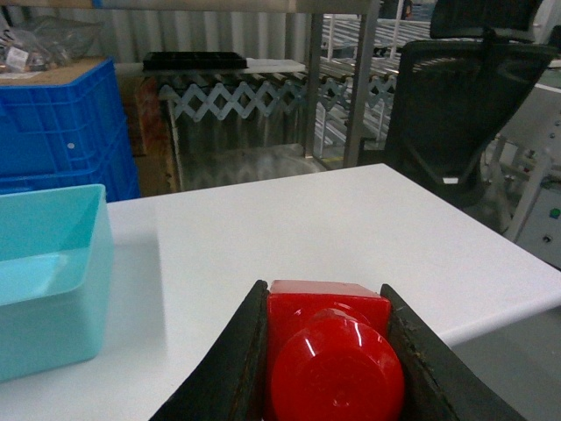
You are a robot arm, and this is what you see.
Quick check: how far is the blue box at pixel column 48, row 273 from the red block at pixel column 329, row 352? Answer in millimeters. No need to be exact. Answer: 540
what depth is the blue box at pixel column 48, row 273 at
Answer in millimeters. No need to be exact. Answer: 487
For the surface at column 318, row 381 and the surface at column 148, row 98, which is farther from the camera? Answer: surface at column 148, row 98
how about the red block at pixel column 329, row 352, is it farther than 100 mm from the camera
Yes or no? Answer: no
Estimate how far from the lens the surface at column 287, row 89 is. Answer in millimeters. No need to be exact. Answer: 1676
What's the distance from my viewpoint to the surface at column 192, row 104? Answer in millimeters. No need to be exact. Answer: 1586
